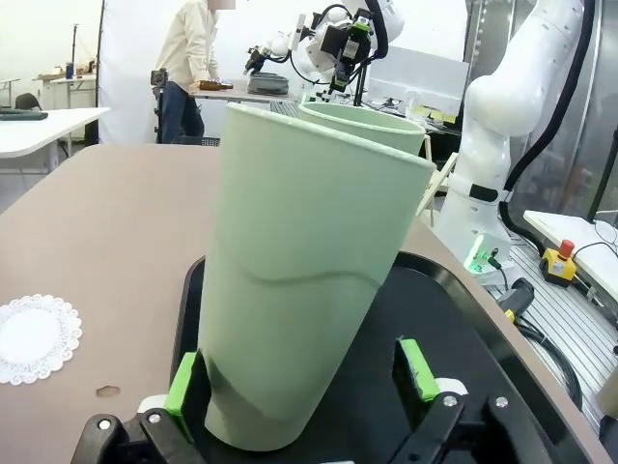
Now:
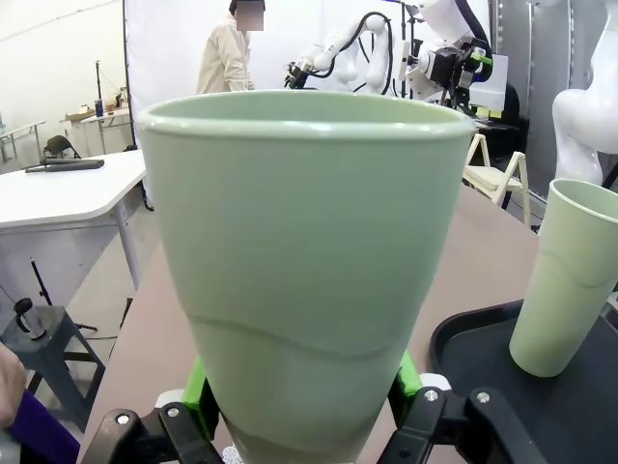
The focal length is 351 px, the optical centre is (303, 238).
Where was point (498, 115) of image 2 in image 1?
[452, 120]
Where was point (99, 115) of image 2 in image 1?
[69, 77]
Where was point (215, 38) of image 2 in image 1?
[183, 13]
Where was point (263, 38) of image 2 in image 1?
[232, 18]
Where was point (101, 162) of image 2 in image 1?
[45, 115]
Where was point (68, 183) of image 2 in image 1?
[10, 130]
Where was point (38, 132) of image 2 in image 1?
[11, 89]
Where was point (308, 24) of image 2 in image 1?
[281, 12]
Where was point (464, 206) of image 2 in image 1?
hidden
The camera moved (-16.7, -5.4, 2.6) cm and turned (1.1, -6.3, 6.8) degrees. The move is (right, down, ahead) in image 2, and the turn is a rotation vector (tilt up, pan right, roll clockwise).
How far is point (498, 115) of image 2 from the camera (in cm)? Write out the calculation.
Match in image 1: (452, 120)
Lens distortion: too large to triangulate
Depth by eye ≈ 189.3 cm
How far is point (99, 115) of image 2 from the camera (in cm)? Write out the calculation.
Match in image 1: (69, 77)
Lens distortion: too large to triangulate
Depth by eye ≈ 285.7 cm
